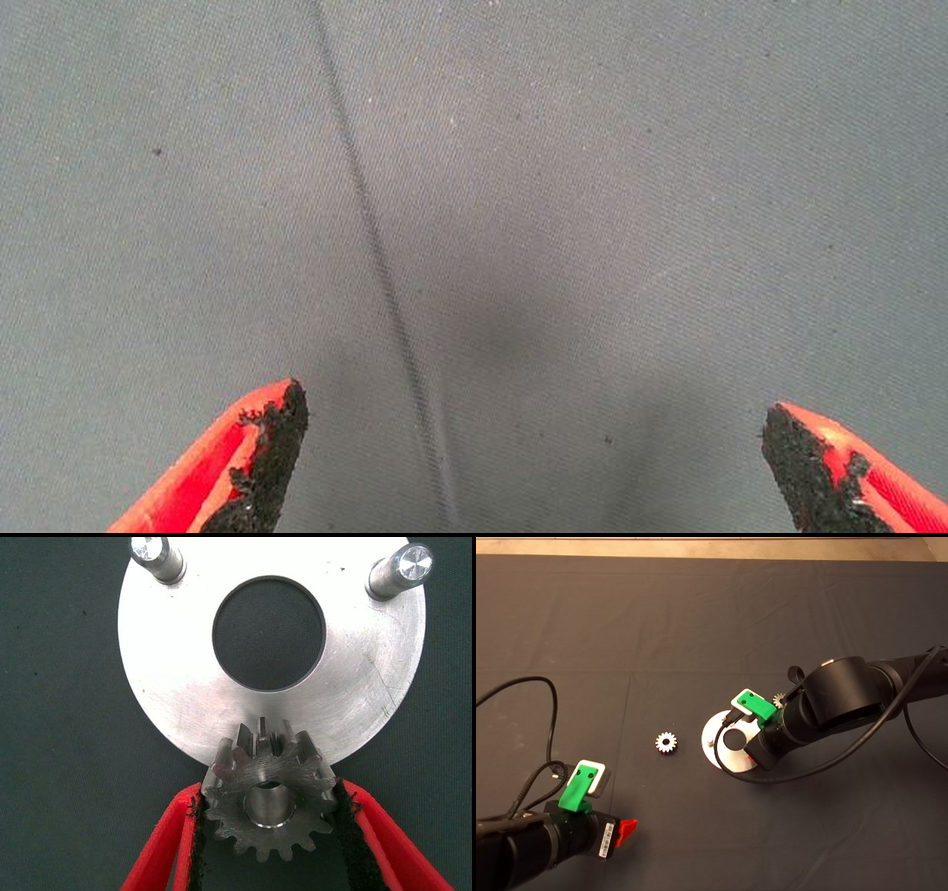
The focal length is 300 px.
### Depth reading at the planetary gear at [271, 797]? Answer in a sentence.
Its depth is about 9.5 cm.

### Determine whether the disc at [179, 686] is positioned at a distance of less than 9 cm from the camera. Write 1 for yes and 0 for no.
0

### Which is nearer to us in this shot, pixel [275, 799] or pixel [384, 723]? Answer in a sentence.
I'd say pixel [275, 799].

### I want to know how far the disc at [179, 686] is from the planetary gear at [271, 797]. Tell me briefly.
Straight line: 6.8 cm.

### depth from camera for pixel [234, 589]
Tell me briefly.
Close to 12.9 cm.

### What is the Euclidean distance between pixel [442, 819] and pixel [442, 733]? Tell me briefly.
Around 4.8 cm, point to point.

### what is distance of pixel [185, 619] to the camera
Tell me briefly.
Maybe 13.0 cm.

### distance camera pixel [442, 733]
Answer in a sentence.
I'd estimate 14.1 cm.

